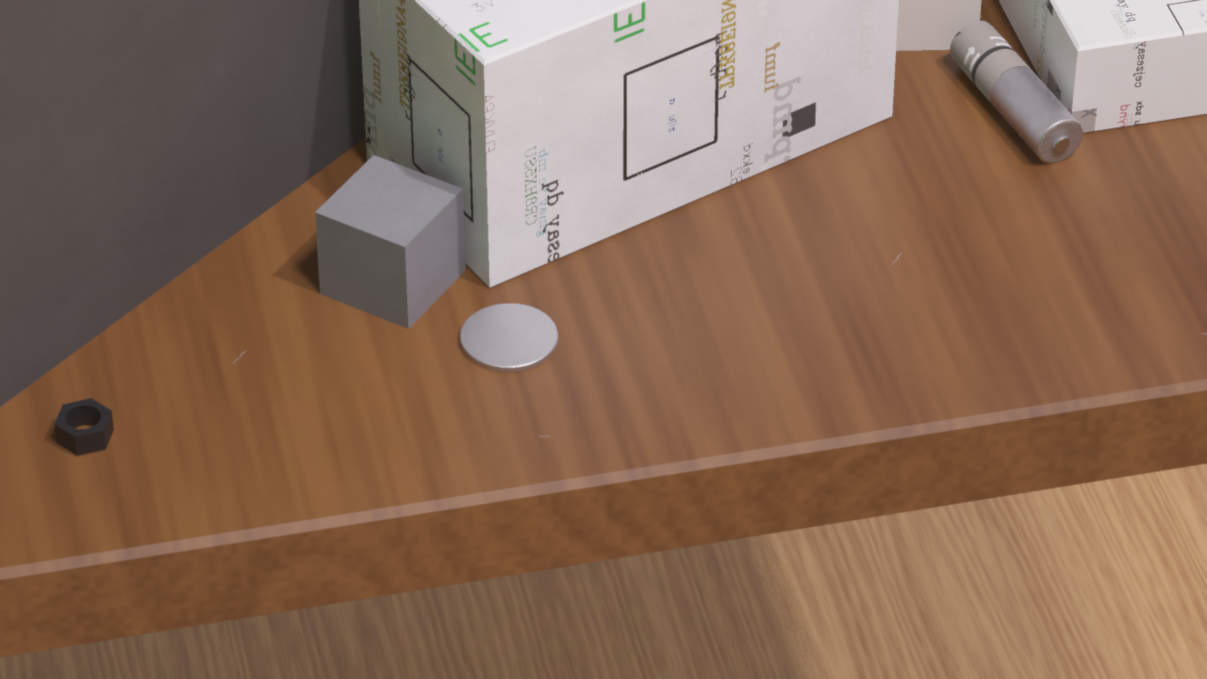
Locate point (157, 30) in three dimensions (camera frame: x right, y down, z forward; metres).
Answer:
(-0.112, -0.077, 1.017)

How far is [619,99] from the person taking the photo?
1.052 metres

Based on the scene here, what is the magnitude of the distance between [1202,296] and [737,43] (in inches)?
5.44

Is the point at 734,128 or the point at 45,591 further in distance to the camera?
the point at 734,128

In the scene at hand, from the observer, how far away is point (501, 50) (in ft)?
3.344

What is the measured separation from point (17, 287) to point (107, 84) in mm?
55

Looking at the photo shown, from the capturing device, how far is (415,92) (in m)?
1.058

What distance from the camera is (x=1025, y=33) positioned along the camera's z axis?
1.138 metres

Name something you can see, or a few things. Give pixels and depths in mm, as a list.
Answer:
- nut (81, 418): 1023 mm
- battery (1016, 91): 1107 mm

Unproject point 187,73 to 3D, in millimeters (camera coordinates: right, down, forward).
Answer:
(-106, -68, 1034)

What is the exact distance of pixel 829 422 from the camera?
1.025 meters

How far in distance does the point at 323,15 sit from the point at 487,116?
7.0 cm

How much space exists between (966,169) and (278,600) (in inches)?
9.04

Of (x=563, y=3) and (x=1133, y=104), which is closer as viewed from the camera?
(x=563, y=3)

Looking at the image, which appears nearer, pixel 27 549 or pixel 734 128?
pixel 27 549

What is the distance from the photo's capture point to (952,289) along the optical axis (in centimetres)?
106.4

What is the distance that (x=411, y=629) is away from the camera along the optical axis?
186.2cm

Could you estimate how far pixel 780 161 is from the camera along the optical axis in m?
1.102
